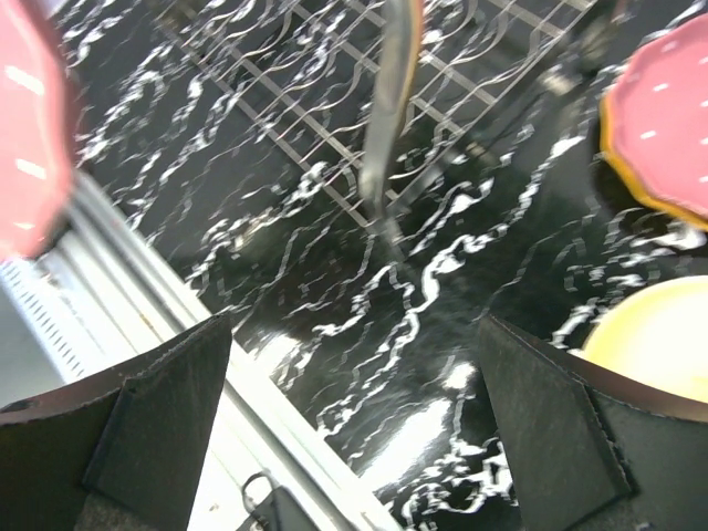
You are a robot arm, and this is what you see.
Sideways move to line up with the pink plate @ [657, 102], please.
Right by 9.9 in.

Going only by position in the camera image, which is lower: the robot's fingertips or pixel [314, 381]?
Pixel [314, 381].

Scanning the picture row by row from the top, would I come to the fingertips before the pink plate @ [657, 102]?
No.

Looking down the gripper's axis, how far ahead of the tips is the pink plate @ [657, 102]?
10.0 in.

